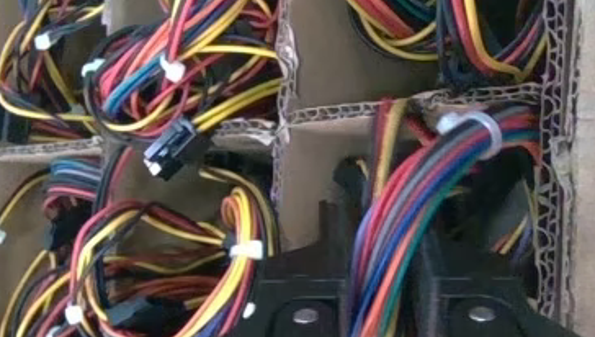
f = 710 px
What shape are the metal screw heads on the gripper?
Round
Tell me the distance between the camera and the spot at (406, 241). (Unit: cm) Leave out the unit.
15.0
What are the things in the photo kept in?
They are in a cardboard box split into compartments by corrugated dividers.
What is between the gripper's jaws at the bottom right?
A bundle of colorful wires
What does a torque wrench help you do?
It helps you tighten a bolt or nut to a set torque.
